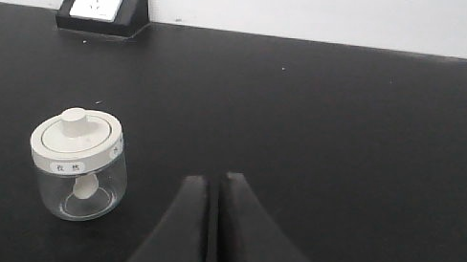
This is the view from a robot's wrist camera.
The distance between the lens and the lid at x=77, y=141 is 41.4 cm.
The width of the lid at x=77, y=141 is 8.0 cm.
